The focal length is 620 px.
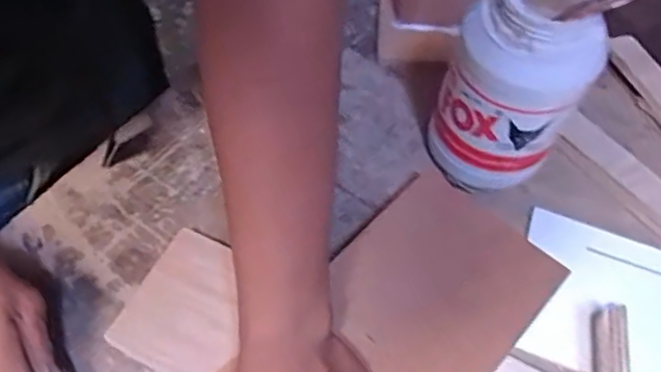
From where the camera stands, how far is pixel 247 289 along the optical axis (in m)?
0.346

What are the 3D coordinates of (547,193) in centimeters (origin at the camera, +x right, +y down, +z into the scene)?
(17.6, 0.7, 51.9)

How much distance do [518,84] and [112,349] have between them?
1.079 ft

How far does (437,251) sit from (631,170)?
0.185m

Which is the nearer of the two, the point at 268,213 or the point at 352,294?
the point at 268,213

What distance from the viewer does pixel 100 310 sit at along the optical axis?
440mm

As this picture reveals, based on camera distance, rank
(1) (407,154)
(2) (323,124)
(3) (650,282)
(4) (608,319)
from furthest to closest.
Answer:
(1) (407,154) → (3) (650,282) → (4) (608,319) → (2) (323,124)

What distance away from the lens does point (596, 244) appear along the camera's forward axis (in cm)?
48.5

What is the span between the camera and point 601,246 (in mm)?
485

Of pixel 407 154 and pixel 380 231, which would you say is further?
pixel 407 154

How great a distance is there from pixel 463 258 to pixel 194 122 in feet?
0.839

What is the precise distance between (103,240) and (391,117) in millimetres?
266

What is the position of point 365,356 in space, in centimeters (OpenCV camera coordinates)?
(2.3, 11.4, 40.6)

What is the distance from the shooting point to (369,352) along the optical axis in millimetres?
408

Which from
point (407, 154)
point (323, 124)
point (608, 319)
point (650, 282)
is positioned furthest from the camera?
point (407, 154)

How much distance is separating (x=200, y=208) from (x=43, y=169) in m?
0.128

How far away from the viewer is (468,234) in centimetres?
46.4

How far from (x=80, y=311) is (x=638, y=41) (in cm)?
53.9

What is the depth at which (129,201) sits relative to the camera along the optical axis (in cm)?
49.0

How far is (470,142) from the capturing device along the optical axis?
473mm

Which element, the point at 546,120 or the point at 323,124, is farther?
the point at 546,120

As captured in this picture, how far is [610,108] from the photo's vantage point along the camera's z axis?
23.04 inches

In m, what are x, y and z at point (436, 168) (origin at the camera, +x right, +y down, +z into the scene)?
(0.088, -0.013, 0.529)
